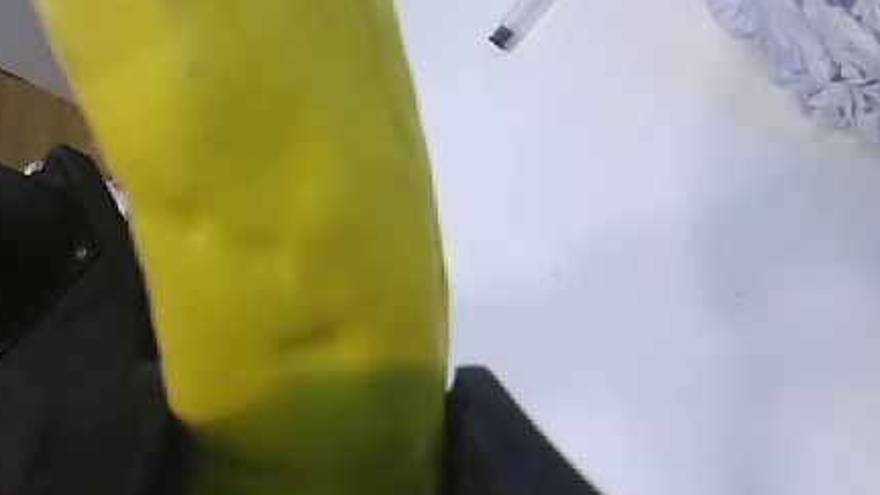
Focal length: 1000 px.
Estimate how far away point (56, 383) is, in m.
0.510
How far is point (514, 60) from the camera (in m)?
0.446
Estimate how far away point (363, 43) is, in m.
0.087
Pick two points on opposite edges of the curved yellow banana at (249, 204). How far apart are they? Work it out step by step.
Real span ≈ 2.8 cm
Opposite edges: (137, 236), (423, 157)
Apparent span = √((423 - 137)² + (236 - 157)²) = 297 px
